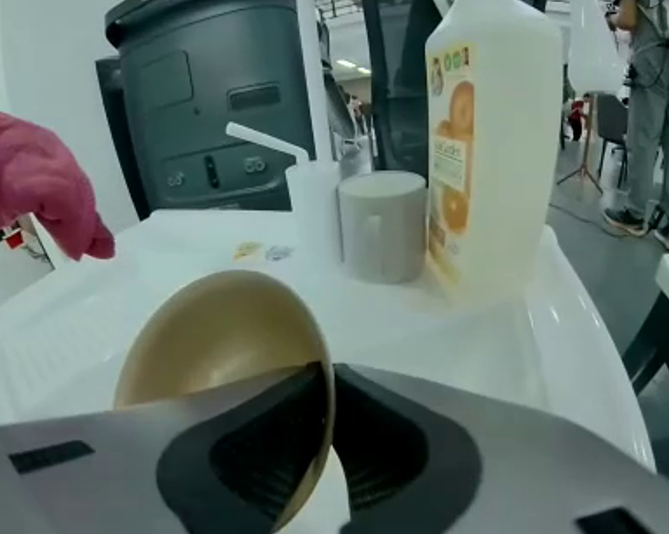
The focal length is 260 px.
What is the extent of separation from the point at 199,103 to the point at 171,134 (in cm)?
11.6

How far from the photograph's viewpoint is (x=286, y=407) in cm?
8.8

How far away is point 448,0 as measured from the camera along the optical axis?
0.388m

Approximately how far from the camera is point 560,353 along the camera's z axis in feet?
0.494

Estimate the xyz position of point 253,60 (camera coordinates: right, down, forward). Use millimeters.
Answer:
(-183, -465, 472)

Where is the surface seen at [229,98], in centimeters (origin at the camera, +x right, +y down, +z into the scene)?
(-24.5, -38.7, 50.8)

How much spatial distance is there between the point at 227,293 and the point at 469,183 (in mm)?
165

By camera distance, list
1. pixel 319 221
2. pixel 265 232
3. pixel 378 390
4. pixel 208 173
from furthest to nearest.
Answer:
pixel 208 173 → pixel 265 232 → pixel 319 221 → pixel 378 390

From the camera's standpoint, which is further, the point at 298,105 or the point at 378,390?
the point at 298,105

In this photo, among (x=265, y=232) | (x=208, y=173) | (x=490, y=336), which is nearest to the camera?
(x=490, y=336)

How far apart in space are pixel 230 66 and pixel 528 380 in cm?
71.8

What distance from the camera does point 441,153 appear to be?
0.614 ft

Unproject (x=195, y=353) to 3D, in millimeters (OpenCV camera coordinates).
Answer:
(-79, 52, 140)

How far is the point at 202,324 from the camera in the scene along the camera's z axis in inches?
5.54

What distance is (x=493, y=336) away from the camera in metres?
0.185

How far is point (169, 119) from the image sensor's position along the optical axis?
52.7cm

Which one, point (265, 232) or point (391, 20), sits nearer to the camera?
point (265, 232)

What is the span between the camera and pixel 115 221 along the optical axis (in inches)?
22.87

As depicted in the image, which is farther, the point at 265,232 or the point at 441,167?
the point at 265,232

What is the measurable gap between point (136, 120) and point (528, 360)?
0.889m

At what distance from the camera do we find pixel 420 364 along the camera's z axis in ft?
0.609

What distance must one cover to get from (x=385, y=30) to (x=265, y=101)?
0.370 m

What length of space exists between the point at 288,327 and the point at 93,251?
0.149m
